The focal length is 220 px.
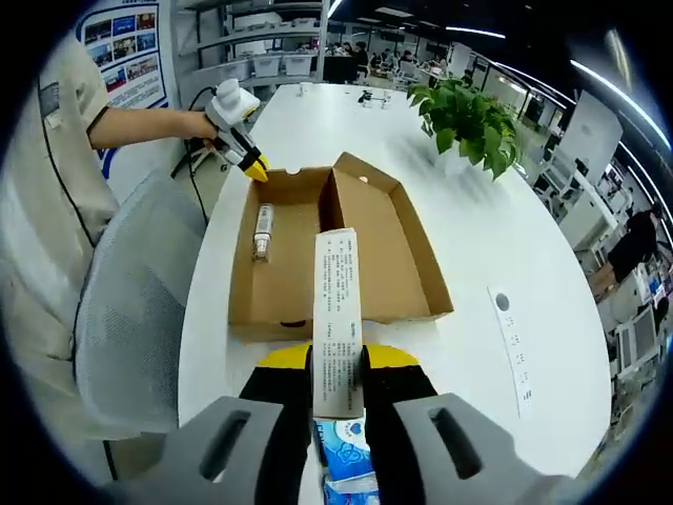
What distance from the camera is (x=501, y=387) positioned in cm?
25.0

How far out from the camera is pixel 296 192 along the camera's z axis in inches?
17.27

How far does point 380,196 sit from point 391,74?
6345 mm

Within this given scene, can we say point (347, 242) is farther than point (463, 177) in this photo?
No

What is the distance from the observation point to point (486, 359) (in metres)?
0.286

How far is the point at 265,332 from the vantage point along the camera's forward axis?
0.829 feet

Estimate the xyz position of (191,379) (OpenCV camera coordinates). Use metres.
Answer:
(-0.218, 0.196, 0.236)

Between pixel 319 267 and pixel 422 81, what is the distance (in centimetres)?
660.0

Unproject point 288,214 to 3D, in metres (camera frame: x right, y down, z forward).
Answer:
(-0.100, -0.071, 0.445)

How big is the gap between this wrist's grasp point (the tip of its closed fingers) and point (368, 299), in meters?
0.136

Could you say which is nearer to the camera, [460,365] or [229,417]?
[229,417]

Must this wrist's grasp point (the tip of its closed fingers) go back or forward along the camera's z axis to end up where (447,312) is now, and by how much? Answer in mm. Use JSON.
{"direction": "forward", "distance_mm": 158}

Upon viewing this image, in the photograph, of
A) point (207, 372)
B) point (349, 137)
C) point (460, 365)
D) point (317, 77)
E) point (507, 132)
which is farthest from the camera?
point (317, 77)

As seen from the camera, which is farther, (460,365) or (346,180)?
(346,180)

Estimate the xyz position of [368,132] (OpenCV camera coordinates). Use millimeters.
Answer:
(116, -434, 740)

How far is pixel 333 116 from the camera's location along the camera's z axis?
2.709 feet

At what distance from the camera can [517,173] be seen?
2.501ft

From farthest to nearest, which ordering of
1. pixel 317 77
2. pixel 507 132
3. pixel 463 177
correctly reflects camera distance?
pixel 317 77, pixel 463 177, pixel 507 132

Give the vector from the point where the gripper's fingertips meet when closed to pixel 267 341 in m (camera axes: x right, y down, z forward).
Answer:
(-0.111, 0.078, 0.160)

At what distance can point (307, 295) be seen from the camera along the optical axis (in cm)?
34.2

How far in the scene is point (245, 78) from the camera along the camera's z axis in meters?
1.664

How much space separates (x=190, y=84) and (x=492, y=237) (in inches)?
99.10

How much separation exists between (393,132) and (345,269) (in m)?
0.822

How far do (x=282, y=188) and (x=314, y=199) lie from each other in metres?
0.074

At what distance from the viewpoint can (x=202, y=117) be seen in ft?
0.889

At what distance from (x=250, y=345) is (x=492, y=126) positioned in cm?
71.9

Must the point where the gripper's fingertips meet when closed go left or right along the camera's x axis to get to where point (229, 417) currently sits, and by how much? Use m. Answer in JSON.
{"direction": "left", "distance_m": 0.044}
